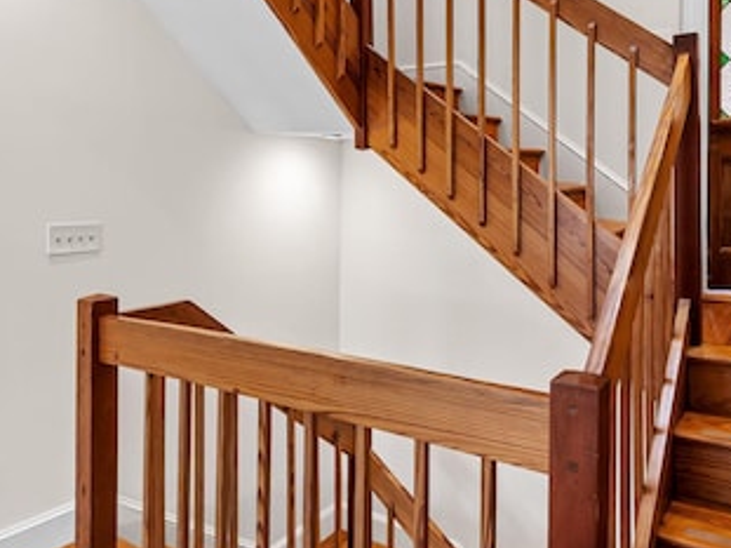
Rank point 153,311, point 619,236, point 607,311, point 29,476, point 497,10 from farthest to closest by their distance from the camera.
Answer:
point 497,10
point 29,476
point 619,236
point 153,311
point 607,311

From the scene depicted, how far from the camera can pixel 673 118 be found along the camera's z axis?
174 cm

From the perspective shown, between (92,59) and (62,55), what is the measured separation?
0.12m

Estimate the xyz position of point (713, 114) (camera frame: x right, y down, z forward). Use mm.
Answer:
(1711, -784, 3053)

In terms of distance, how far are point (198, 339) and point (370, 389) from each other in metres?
0.50

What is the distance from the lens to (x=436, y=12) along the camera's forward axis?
357 centimetres

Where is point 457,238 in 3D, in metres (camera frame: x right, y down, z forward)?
(0.51, -0.20, 3.60)

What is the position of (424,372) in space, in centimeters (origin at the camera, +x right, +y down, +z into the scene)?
(11, 18, 125)

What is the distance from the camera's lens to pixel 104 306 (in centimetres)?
188

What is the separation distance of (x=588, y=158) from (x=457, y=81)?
60.6 inches

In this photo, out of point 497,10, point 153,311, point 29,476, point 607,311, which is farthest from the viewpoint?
point 497,10

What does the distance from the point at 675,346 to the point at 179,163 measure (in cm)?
222

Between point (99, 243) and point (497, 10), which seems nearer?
point (99, 243)

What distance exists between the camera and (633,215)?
1.46 metres

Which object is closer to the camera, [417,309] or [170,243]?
[170,243]

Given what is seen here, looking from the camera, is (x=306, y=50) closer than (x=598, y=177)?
Yes

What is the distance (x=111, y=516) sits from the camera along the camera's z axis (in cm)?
195

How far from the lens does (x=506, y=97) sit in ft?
10.9

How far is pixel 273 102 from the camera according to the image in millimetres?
2987

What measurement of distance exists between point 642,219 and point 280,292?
253 centimetres

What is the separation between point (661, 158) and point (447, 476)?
2652 mm

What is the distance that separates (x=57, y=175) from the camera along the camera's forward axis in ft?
8.67

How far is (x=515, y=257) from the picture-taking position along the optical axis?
2368mm
